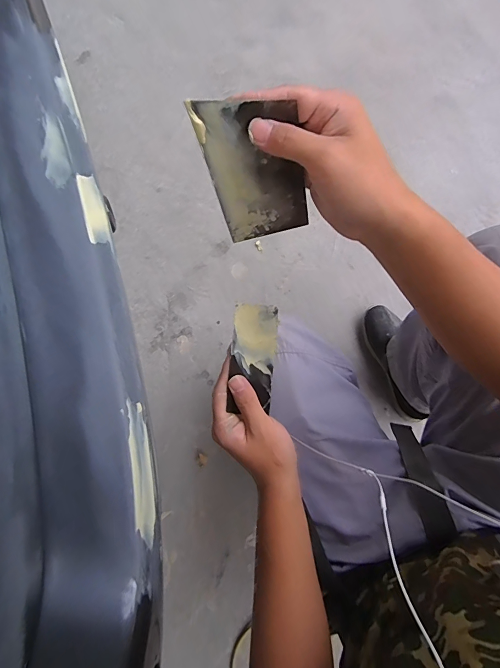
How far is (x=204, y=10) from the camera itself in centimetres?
93.2

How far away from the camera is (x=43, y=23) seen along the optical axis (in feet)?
1.142

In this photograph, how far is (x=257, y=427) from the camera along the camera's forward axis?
360mm

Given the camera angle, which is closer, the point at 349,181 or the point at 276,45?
the point at 349,181

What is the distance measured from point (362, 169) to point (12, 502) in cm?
29.6

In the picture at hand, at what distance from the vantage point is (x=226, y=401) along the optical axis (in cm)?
37.1

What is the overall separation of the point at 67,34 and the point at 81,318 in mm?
1004

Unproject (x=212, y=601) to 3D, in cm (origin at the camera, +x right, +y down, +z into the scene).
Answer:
(-7.7, 55.0, 76.8)

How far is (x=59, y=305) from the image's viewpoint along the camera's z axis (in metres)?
0.286

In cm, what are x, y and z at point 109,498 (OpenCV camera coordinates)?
(-10.1, 11.8, 26.7)

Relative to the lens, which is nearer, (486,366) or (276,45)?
(486,366)

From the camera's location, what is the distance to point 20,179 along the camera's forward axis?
0.298m

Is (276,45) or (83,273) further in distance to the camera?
(276,45)

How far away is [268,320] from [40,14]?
1.200ft

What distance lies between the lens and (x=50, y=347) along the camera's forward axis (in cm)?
27.6

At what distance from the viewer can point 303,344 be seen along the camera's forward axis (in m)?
0.605

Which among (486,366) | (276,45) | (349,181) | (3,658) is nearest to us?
(3,658)

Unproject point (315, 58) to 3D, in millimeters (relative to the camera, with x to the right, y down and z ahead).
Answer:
(168, -702, 950)

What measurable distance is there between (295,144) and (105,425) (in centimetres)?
24.2

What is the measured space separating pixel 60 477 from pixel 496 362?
362mm

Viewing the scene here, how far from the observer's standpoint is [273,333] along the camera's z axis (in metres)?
0.413

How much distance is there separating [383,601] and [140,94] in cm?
114.3

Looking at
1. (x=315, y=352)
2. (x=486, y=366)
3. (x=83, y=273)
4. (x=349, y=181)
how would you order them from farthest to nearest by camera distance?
(x=315, y=352) → (x=486, y=366) → (x=83, y=273) → (x=349, y=181)
